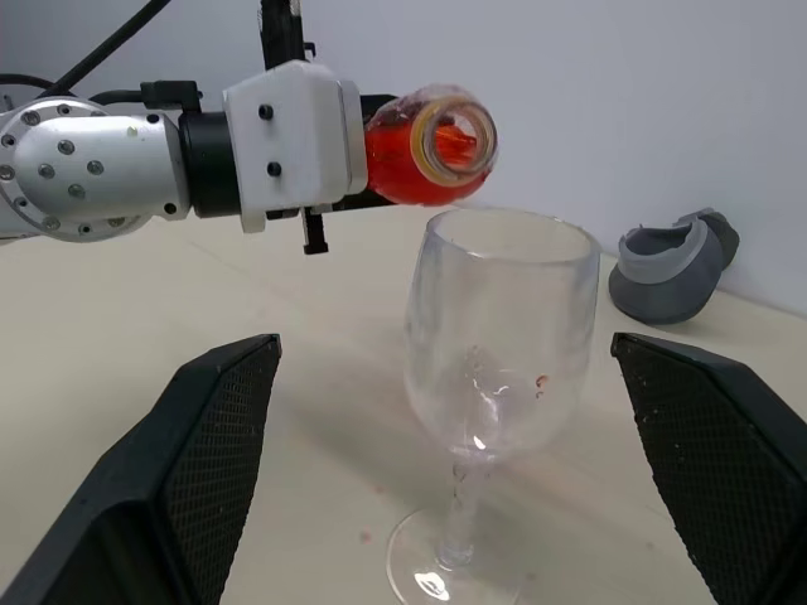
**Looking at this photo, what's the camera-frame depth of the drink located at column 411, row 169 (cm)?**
approx. 19.1 cm

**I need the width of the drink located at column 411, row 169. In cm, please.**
approx. 5.1 cm

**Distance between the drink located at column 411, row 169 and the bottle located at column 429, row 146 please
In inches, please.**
approx. 0.4 in

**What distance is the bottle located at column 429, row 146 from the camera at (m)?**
approx. 0.185 m

